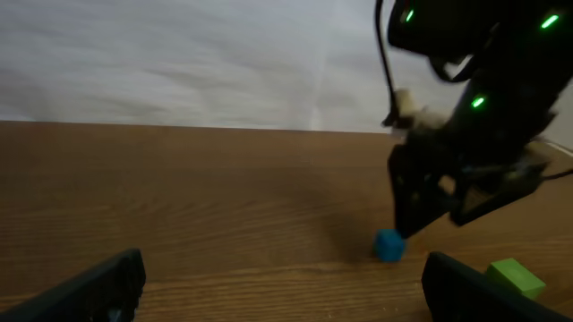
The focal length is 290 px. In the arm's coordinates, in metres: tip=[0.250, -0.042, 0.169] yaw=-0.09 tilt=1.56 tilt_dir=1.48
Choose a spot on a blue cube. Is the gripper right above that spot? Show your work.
Blue cube: pixel (389, 245)
Going straight down, the gripper lands: below the image
Gap right in the image ≈ 0.142 m
Gap up in the image ≈ 0.204 m
Image right, in the arm's axes = (cos(yaw), sin(yaw)) = (cos(-0.09), sin(-0.09)) = (0.996, -0.090)
Image up, in the arm's axes = (-sin(yaw), cos(yaw)) = (0.090, 0.996)
Move = gap right × image right + gap up × image up = 0.142 × (0.996, -0.090) + 0.204 × (0.090, 0.996) = (0.160, 0.190) m
Target = tip + move = (0.250, -0.042) + (0.160, 0.190) = (0.410, 0.148) m
Distance to move = √(0.160² + 0.190²) = 0.248 m
Lined up (within 0.02 m)? 0.248 ≥ 0.02, so no
